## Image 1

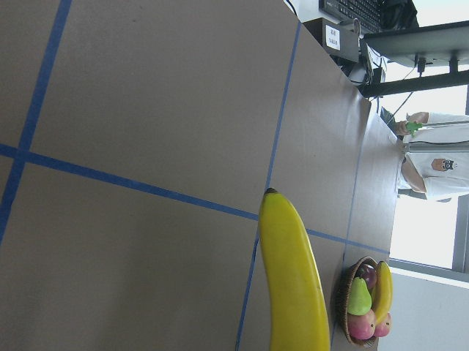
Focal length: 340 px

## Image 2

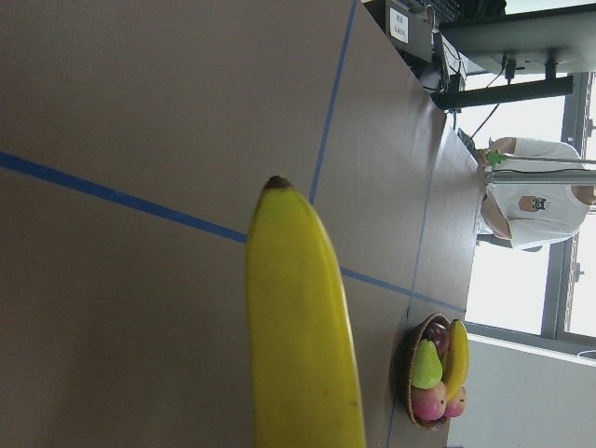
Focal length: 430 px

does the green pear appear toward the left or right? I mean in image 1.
Right.
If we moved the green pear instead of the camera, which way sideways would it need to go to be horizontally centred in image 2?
Left.
